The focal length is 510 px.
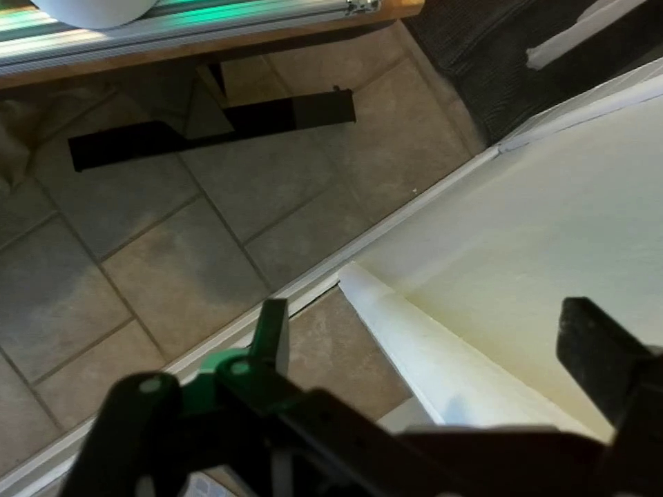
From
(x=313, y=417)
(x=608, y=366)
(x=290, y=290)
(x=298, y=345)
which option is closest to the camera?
(x=313, y=417)

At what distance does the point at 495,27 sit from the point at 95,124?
1000 millimetres

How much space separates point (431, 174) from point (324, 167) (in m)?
0.270

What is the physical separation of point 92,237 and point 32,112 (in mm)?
306

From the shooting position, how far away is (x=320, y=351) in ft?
2.990

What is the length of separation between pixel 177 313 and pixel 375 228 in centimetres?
52.7

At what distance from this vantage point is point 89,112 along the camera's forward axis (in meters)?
1.203

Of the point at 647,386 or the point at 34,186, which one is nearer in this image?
the point at 647,386

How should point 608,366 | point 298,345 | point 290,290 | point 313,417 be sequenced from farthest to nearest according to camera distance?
point 290,290 > point 298,345 > point 608,366 > point 313,417

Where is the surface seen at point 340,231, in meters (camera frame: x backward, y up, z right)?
(-1.261, 0.042, 0.023)

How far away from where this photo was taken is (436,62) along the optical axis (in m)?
1.255

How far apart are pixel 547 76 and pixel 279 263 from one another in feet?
2.689

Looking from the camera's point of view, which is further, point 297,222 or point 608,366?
point 297,222

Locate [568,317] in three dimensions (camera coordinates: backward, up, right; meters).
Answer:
(-0.154, -0.021, 0.072)

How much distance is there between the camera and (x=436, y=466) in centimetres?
7.6

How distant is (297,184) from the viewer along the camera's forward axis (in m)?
1.248

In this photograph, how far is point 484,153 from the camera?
1.237m

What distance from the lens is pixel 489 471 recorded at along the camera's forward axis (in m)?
0.087

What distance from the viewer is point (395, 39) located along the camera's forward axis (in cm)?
124.4

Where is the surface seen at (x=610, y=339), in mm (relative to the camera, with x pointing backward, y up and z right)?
(-132, -24, 72)

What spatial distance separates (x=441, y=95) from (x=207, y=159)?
0.598 metres

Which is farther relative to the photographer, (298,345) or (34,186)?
(34,186)

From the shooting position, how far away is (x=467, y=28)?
1.256 meters
